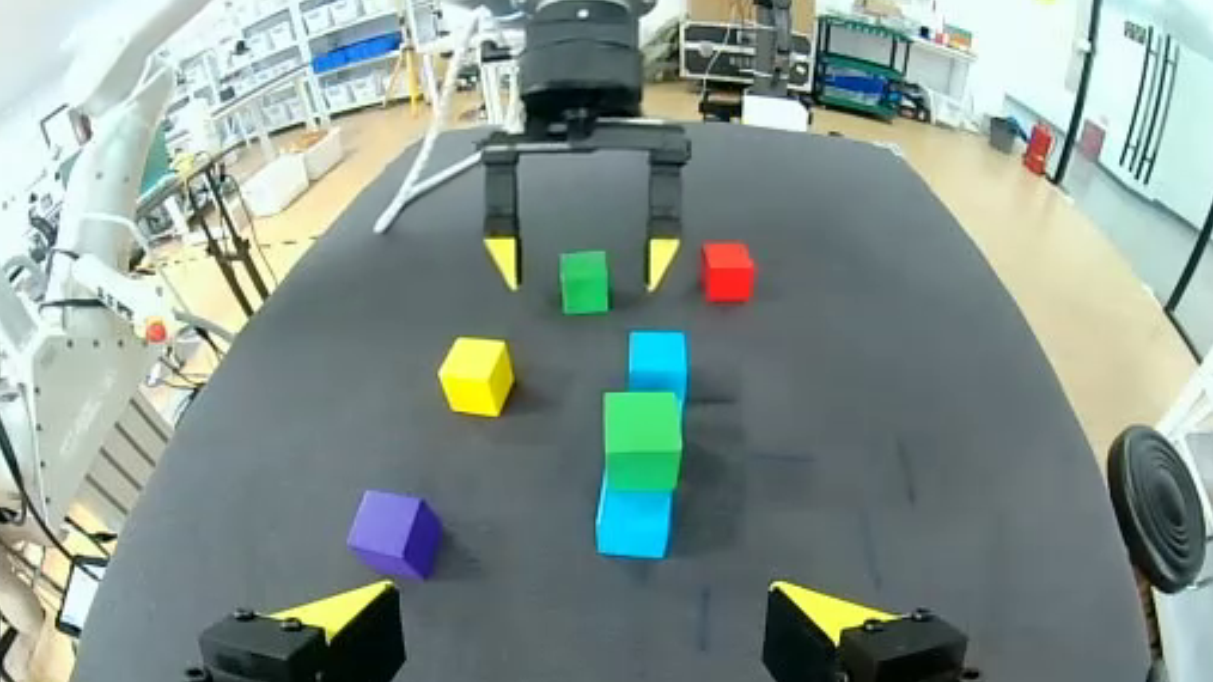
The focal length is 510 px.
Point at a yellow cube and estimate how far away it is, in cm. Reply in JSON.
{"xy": [477, 369], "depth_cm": 26.3}
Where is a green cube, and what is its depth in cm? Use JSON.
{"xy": [642, 419], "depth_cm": 19.7}
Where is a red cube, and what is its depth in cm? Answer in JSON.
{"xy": [726, 262], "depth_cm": 32.1}
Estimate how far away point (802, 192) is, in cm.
44.4
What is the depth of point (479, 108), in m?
3.08
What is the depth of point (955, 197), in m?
2.10
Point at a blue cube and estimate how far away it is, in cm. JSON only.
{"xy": [630, 515], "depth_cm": 20.8}
